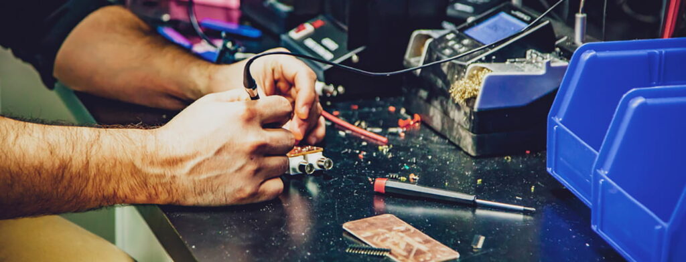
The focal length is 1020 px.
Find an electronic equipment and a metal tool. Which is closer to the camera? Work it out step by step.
Electronic equipment: pixel (321, 45), depth: about 125.6 cm
Metal tool: pixel (439, 194), depth: about 93.5 cm
Comparison: 93.5 < 125.6
Closer: metal tool
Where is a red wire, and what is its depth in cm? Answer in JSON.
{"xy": [354, 127], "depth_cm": 112.3}
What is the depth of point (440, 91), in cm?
108.9
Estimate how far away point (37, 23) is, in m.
1.271
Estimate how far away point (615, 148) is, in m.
0.813
